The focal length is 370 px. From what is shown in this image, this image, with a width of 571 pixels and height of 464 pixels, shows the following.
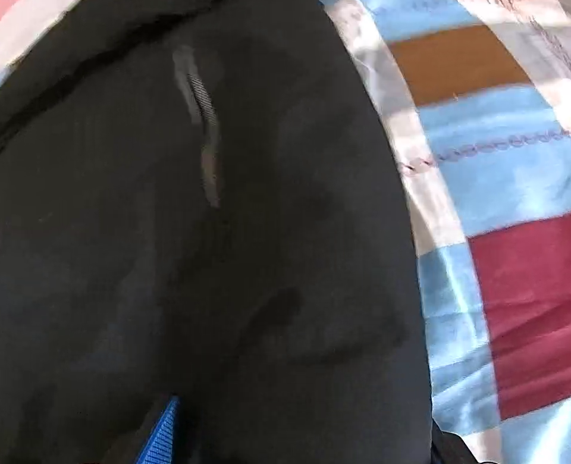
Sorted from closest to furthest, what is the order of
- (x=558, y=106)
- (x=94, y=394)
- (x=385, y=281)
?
(x=385, y=281) → (x=94, y=394) → (x=558, y=106)

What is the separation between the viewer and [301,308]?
0.096 metres

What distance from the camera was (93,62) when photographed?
0.286m

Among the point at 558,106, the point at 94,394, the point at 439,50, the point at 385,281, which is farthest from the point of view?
the point at 439,50

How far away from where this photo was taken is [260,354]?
0.097 meters

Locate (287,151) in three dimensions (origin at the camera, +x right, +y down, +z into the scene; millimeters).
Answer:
(1, -29, 130)

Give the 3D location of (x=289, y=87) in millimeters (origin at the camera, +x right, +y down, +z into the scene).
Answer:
(2, -64, 153)

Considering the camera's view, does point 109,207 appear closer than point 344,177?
No

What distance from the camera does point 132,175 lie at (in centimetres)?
17.6

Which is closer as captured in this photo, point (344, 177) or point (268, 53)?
point (344, 177)

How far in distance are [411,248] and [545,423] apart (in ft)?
0.232

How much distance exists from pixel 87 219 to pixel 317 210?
0.126 meters

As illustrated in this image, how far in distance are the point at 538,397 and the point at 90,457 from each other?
158 millimetres

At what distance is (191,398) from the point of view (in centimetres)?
10.5

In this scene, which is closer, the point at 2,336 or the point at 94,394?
the point at 94,394

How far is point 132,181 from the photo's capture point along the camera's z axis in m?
0.174

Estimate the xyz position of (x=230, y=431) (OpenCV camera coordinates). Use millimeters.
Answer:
(-16, 56, 92)

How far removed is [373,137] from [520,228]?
0.064 metres

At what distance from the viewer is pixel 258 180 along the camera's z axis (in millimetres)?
134

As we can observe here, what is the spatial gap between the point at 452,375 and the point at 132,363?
0.366 ft

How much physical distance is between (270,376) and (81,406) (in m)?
0.082

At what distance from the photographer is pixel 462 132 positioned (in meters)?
0.151

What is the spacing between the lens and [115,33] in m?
0.272
